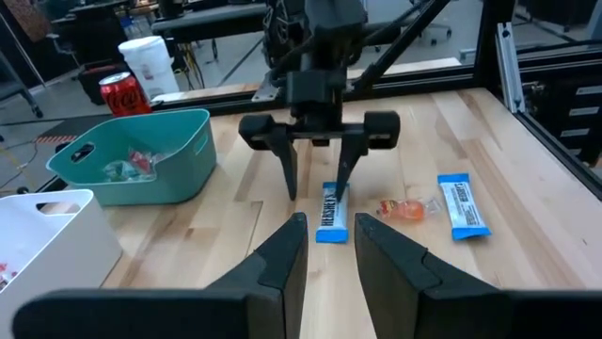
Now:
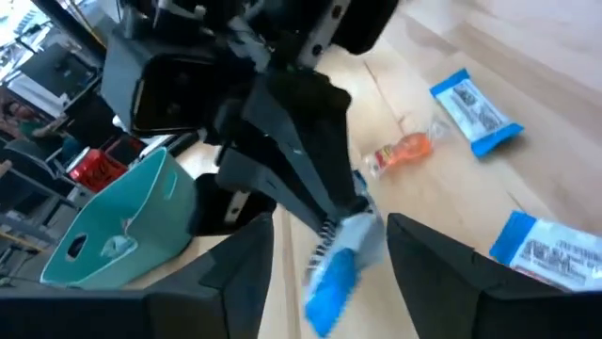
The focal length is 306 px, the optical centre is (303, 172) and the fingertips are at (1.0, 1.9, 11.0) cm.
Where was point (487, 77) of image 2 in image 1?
[480, 188]
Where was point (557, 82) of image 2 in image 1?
[522, 214]
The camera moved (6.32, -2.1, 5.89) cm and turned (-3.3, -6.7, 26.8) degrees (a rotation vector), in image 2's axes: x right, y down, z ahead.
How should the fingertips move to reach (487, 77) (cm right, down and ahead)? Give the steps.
Match in image 1: (480, 188)
Lens distortion: small
With the camera's turn undone = (480, 188) rotated by (3.3, 6.7, -26.8) degrees = (514, 74)
Shift in x = 514 − 487 = 27 px
Pixels from centre = 514 − 303 = 211 px
Depth = (focal length × move right − pixels from centre × move ahead) / shift = (306 × 6.32 − 211 × 5.89) / 27 = (1933.92 − 1242.79) / 27 = 691.13 / 27 = 25.6 cm
Right of the camera ≈ 15.6 cm
Down from the camera ≈ -8.0 cm
Offset = (right, down, depth) − fingertips = (15.6, -8.0, 25.6) − (1.0, 1.9, 11.0) = (14.6, -9.9, 14.6) cm
Between the fingers? no
